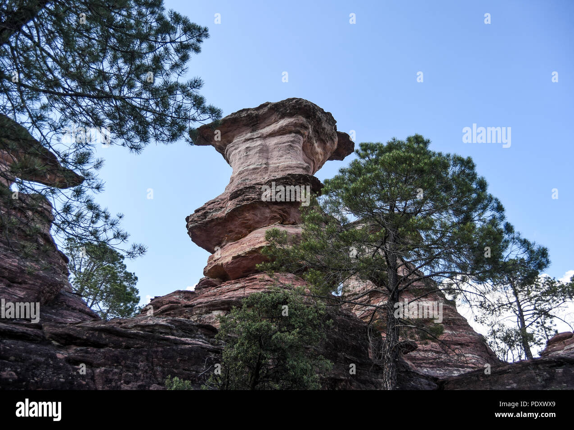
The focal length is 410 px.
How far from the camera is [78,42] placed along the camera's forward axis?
973 cm

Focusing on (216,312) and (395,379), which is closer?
(395,379)

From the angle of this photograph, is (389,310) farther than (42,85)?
Yes

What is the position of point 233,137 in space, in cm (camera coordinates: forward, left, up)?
(2971, 388, 559)

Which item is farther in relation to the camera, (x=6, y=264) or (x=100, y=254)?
(x=6, y=264)

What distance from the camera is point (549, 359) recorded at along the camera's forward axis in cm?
1303

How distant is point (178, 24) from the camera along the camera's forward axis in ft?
33.7

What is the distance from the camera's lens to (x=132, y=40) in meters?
10.0

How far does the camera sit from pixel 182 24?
33.7 feet

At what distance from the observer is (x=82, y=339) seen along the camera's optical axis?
34.7 feet

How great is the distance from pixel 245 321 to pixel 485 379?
831 centimetres

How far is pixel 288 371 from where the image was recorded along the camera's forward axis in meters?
10.7

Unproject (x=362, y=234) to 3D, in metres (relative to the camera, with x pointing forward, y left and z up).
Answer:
(14.52, -2.66, -0.68)

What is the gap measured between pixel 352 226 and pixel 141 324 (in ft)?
26.9

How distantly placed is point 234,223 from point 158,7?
46.6 feet

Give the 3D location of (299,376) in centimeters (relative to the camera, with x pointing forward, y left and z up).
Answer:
(1049, -33, -413)

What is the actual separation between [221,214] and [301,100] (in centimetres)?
1037

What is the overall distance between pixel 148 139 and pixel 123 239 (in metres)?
2.61

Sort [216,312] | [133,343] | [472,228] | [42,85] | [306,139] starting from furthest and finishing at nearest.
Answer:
1. [306,139]
2. [216,312]
3. [472,228]
4. [133,343]
5. [42,85]

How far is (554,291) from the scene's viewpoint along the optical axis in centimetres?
1993

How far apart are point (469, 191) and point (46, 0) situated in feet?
46.4

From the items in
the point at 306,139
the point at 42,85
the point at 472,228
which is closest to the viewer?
the point at 42,85

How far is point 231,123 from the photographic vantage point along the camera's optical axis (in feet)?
97.7
